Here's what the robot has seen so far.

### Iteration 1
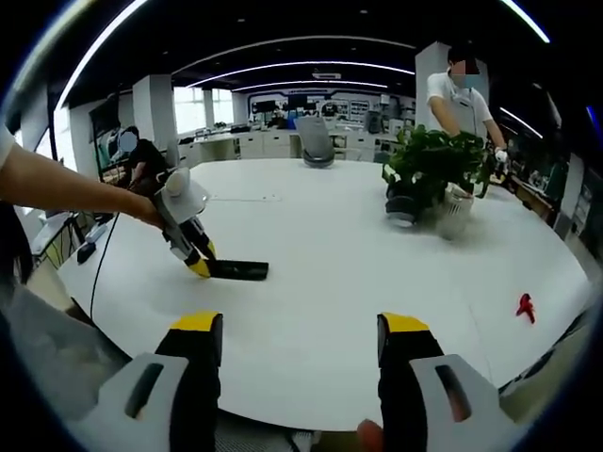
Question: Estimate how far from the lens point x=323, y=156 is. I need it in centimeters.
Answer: 94.8

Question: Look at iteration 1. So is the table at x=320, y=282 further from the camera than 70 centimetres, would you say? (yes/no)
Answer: no


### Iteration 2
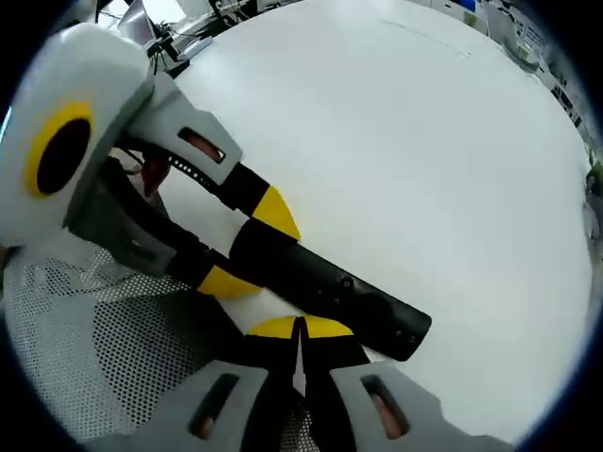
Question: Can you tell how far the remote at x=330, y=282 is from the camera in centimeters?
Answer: 12.0

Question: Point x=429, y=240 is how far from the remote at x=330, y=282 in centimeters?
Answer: 8.1


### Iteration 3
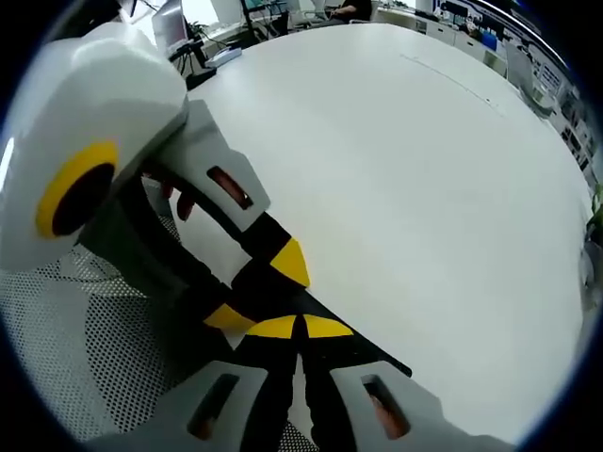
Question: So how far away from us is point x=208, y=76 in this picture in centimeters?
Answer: 37.3

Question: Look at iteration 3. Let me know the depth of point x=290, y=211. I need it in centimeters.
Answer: 17.2

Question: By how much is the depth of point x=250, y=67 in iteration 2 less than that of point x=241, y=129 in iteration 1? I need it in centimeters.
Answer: 242.1

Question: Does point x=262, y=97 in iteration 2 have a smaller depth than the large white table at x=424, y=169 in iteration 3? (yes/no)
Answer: no

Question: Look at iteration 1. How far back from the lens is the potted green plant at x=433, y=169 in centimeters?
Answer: 45.1

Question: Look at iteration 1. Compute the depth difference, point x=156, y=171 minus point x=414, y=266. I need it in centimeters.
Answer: 139.7

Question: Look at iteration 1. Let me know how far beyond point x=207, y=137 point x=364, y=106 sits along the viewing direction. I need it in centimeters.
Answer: 80.2

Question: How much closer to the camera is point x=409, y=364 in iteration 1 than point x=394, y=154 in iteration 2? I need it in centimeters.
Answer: 8.7

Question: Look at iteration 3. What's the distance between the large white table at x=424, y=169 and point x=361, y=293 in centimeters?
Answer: 13.9

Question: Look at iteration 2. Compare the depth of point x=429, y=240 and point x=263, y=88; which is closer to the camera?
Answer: point x=429, y=240

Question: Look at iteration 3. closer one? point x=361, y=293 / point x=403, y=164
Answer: point x=361, y=293

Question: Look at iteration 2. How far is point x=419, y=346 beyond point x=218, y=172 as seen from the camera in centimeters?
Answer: 2.3

